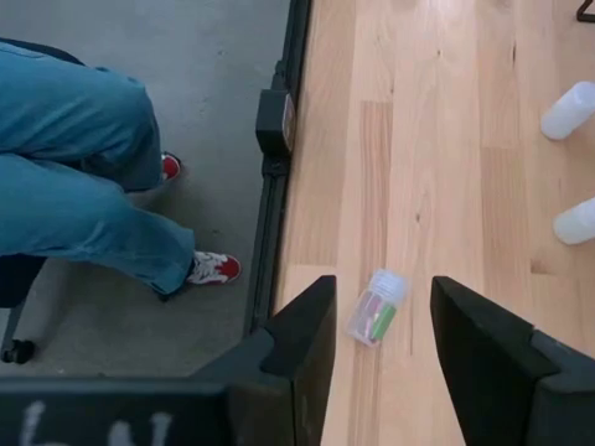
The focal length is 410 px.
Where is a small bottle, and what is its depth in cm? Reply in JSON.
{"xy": [379, 301], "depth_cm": 34.1}
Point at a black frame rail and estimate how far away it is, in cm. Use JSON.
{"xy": [280, 98], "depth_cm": 36.2}
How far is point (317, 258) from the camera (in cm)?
38.1
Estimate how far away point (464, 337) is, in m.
0.09
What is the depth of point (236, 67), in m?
1.38
